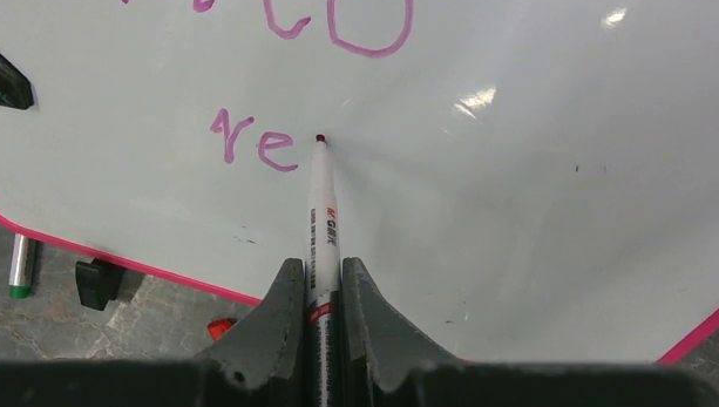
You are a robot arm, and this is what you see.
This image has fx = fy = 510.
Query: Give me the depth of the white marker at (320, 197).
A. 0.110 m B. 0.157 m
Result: B
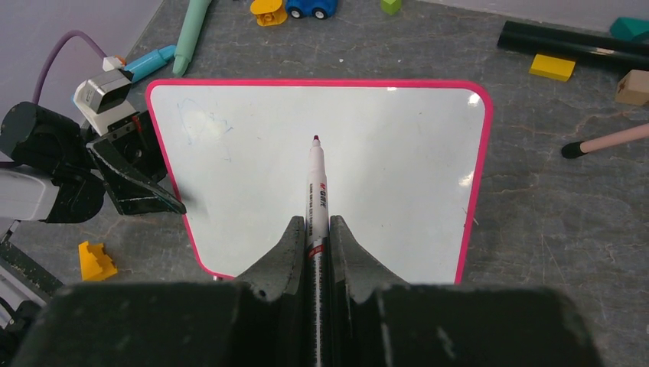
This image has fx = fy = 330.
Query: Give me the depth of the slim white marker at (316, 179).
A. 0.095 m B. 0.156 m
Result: B
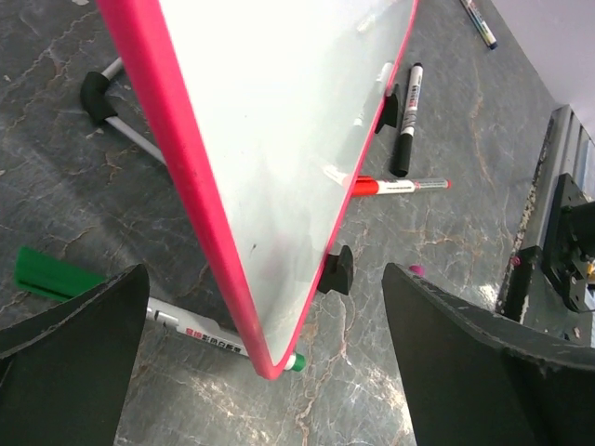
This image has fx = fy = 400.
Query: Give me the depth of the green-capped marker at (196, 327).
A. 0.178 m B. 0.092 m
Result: A
